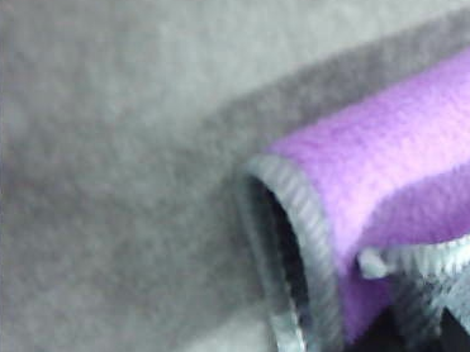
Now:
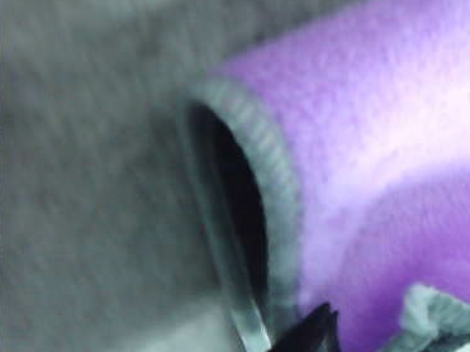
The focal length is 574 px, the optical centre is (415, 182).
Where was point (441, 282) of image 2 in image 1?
out of view
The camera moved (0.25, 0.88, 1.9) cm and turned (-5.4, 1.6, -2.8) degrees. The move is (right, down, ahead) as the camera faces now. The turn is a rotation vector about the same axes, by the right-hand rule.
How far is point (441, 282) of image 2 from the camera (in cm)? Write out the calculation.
Same point in image 1: out of view, so can't triangulate
Depth by eye: about 15.9 cm
